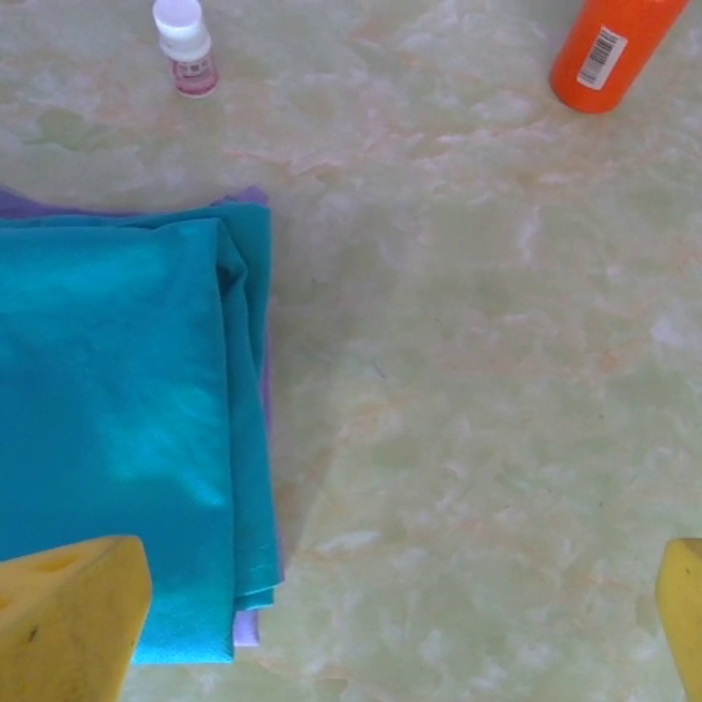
In the wrist camera image, what side-to-side and up-down translation aligns the tool tip with the small orange bottle near column 614, row 37? [cm]

Roughly 11.9 cm right and 7.0 cm up.

In the wrist camera image, what side-to-side and up-down translation aligns the tool tip with the small white-capped bottle near column 185, row 29? [cm]

Roughly 11.9 cm left and 7.4 cm up.

What's the approach distance from the fingertips to the small white-capped bottle near column 185, row 29? [cm]

Roughly 27.9 cm.

Going 18 cm along the direction the fingers point: short of the small orange bottle near column 614, row 37 still?

Yes

